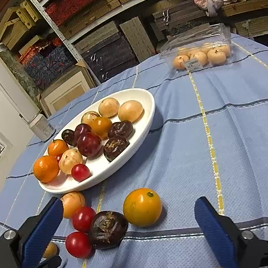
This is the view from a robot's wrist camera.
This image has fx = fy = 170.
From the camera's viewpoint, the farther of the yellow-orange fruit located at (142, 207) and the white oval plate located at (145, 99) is the white oval plate.
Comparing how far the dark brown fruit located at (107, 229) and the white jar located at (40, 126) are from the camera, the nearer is the dark brown fruit.
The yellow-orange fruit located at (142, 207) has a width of 3.8 cm.
